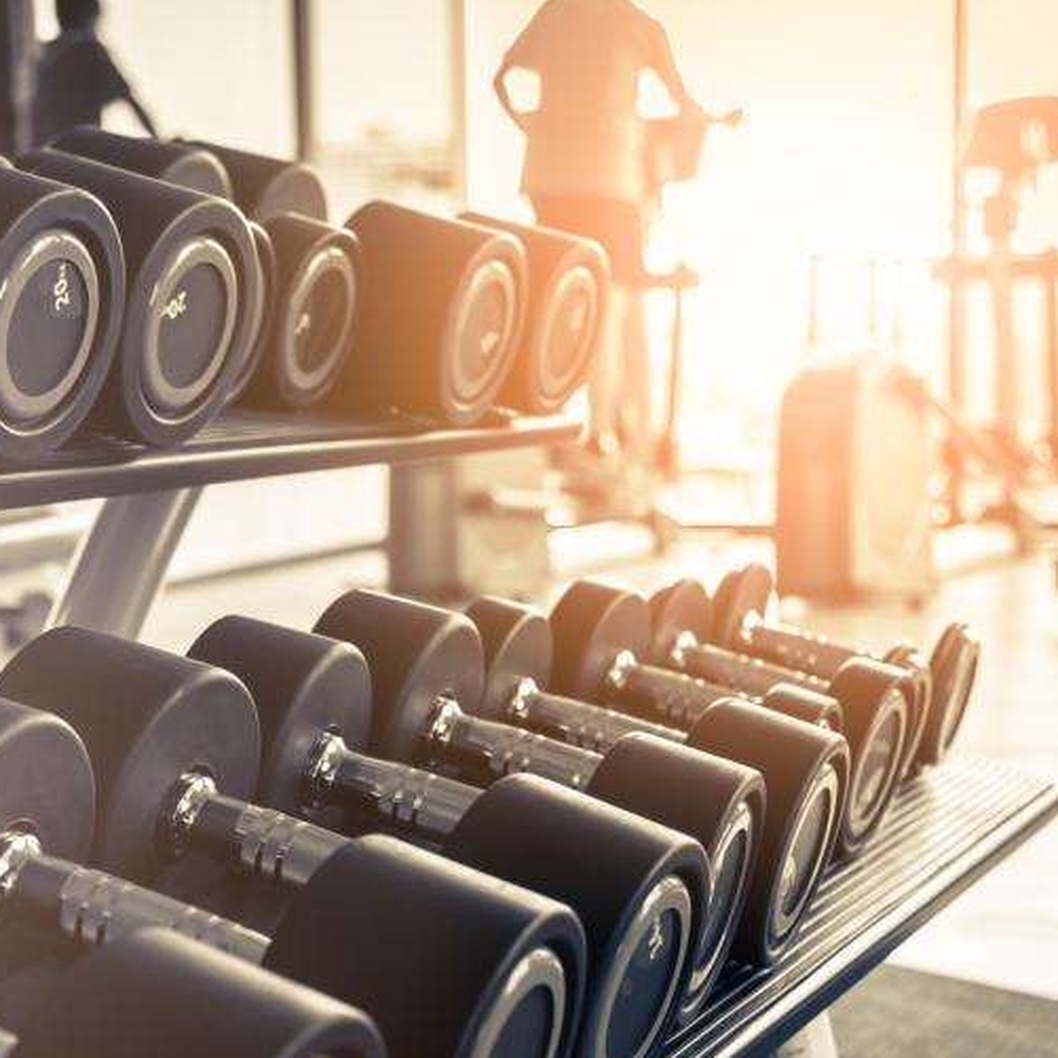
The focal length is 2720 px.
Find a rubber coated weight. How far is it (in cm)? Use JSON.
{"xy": [503, 845], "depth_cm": 117.4}
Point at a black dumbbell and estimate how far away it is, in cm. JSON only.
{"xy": [336, 915], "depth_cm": 108.6}
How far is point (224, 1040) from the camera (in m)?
0.949
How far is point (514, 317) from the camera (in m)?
1.517
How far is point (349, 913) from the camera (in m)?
1.085
